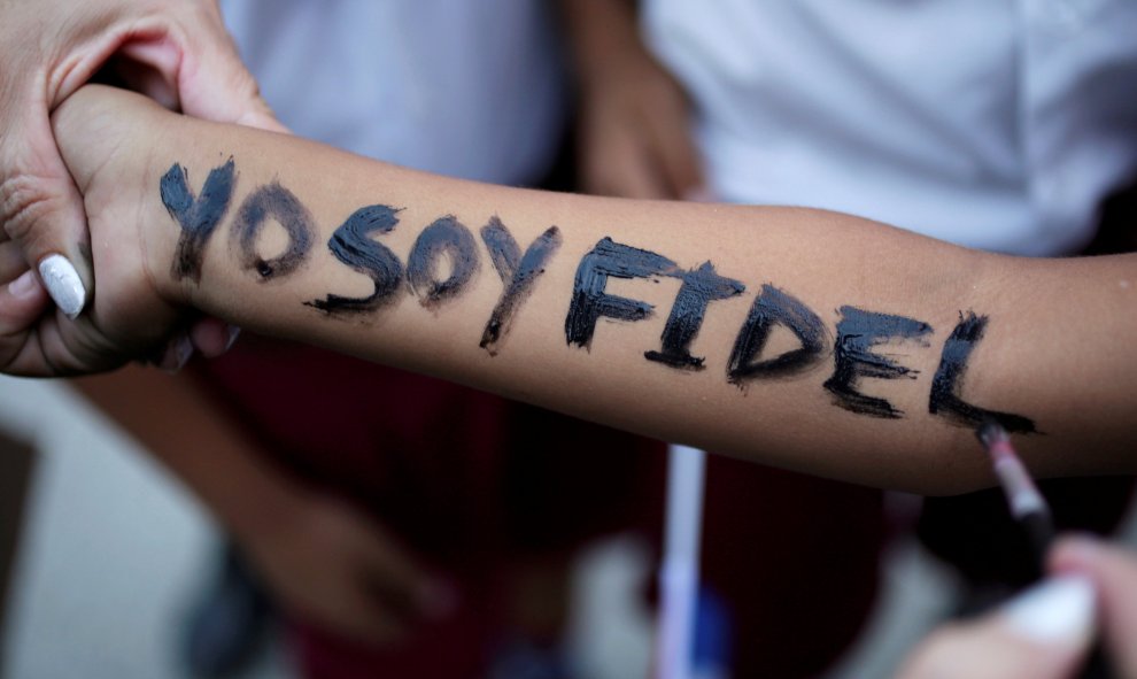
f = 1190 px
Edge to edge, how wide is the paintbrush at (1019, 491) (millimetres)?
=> Probably around 7 mm.
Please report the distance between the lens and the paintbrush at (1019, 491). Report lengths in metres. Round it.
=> The camera is 0.27 m from the paintbrush at (1019, 491).
